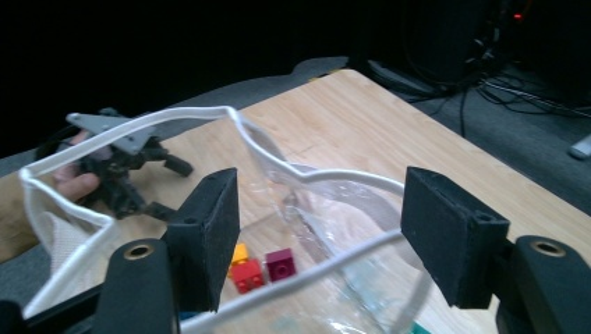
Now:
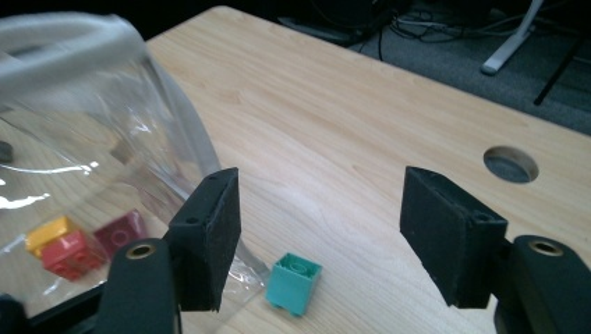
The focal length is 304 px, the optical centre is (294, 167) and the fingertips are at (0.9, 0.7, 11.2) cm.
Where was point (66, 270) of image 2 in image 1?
[244, 289]
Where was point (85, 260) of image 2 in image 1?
[256, 284]
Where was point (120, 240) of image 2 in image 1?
[281, 272]
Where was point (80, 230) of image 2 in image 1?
[255, 259]
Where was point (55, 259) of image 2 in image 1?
[239, 279]
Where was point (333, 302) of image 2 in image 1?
out of view
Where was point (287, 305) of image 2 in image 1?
out of view
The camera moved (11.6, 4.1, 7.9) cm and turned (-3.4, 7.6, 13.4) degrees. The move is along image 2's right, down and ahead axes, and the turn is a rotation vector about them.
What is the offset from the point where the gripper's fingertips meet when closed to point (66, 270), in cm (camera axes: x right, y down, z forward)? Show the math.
In image 1: (244, 289)
Lens distortion: small
With the camera's turn undone = (244, 289) rotated by (3.4, -7.6, -13.4) degrees = (232, 284)
Shift in x = 232 - 66 = 166 px
Pixels from centre = 232 - 294 = -62 px
Depth = (focal length · move right - pixels from centre · move ahead) / shift = (304 · 11.6 - (-62) · 7.9) / 166 = (3526.4 - (-489.8)) / 166 = 4016.2 / 166 = 24.2 cm
Right of the camera ≈ -18.4 cm
Down from the camera ≈ 8.4 cm
Offset = (right, down, depth) - fingertips = (-18.4, 8.4, 24.2) - (0.9, 0.7, 11.2) = (-19.3, 7.7, 13.0) cm
Would the fingertips close on that exact spot? no
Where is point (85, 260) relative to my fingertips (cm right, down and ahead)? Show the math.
In image 1: (256, 284)
Lens distortion: small
With the camera's turn undone = (256, 284) rotated by (3.4, -7.6, -13.4) degrees = (242, 276)
Shift in x = 242 - 85 = 157 px
Pixels from centre = 242 - 294 = -52 px
Depth = (focal length · move right - pixels from centre · move ahead) / shift = (304 · 11.6 - (-52) · 7.9) / 157 = (3526.4 - (-410.8)) / 157 = 3937.2 / 157 = 25.1 cm
Right of the camera ≈ -17.5 cm
Down from the camera ≈ 7.9 cm
Offset = (right, down, depth) - fingertips = (-17.5, 7.9, 25.1) - (0.9, 0.7, 11.2) = (-18.4, 7.2, 13.9) cm
Would the fingertips close on that exact spot? no
